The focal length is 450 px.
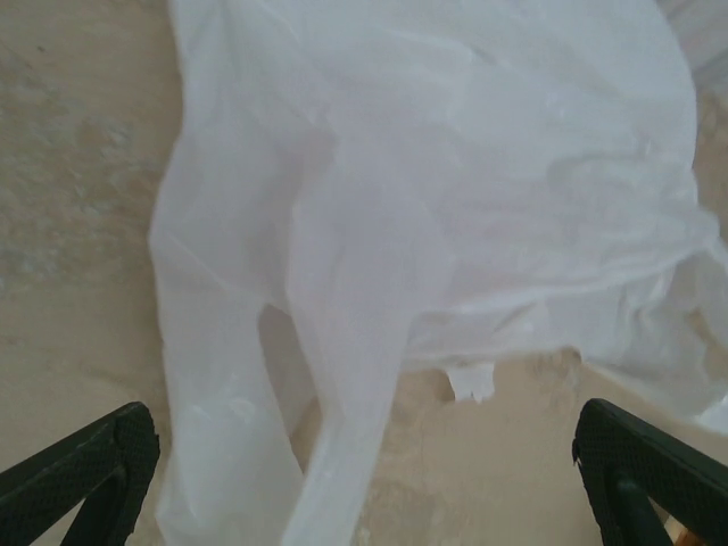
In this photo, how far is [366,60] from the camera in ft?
0.92

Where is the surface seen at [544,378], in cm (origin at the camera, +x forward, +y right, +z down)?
(29.6, 12.4, 7.3)

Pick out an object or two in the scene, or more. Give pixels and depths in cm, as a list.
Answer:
- plastic bag [432, 228]: 25.7 cm

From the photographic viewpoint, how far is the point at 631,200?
31.1 centimetres

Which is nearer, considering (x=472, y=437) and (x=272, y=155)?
(x=272, y=155)

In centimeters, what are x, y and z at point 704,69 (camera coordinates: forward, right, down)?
(50.8, 40.0, -23.2)

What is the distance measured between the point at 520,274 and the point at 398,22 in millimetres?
177

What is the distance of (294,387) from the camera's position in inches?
8.97

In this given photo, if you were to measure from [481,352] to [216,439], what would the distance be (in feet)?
0.51

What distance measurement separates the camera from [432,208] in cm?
27.5

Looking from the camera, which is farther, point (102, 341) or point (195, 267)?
point (195, 267)

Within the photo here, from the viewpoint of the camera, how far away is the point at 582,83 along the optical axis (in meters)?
0.31

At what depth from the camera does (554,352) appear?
0.31 m

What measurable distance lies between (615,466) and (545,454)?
22.9cm

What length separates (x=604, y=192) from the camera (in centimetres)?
31.5

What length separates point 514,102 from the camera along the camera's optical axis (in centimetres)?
31.7

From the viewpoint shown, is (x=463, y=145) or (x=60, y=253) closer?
(x=60, y=253)

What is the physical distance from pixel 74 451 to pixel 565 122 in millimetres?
354
